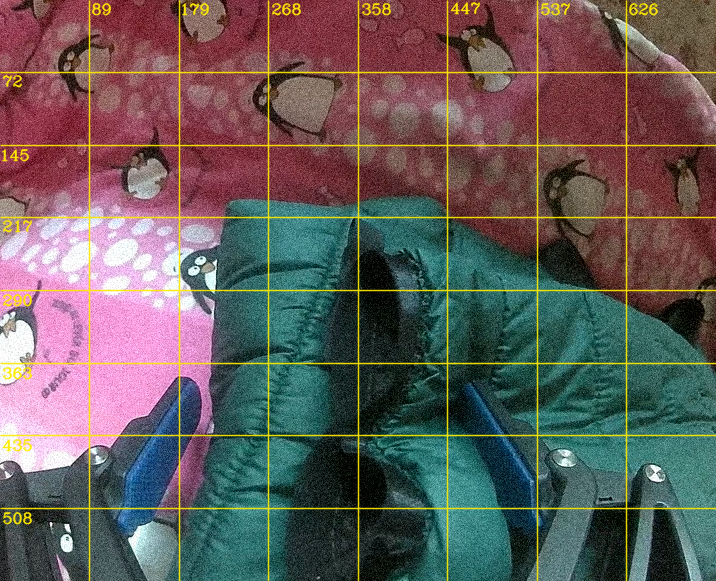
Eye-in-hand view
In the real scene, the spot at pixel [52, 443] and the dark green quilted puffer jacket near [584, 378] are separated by 20 centimeters, point to point.
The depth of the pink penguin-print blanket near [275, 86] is 19 centimeters.
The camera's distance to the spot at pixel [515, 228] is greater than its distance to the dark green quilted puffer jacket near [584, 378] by 10 centimeters.
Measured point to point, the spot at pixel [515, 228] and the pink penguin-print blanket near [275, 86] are 17 centimeters apart.
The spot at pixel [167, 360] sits 13 centimeters from the camera.
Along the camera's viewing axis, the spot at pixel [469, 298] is 10 centimeters out.
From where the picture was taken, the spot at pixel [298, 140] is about 20 centimeters away.
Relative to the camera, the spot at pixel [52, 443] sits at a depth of 9 centimeters.
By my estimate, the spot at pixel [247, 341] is 10 centimeters from the camera.
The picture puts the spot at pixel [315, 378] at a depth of 9 centimeters.
